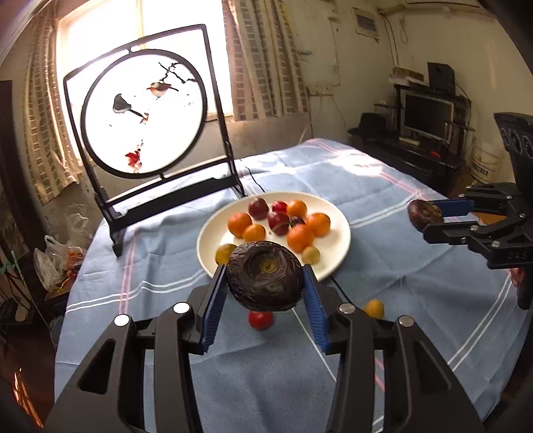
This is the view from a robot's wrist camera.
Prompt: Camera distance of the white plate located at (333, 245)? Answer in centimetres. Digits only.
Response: 31.7

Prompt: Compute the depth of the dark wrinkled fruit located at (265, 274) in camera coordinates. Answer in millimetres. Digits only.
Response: 107

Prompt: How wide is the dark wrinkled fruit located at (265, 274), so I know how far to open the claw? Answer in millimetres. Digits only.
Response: 41

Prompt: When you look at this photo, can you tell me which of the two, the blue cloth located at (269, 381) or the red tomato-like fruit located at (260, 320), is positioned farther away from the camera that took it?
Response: red tomato-like fruit

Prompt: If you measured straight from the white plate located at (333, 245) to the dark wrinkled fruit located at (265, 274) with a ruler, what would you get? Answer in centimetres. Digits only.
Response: 23.9

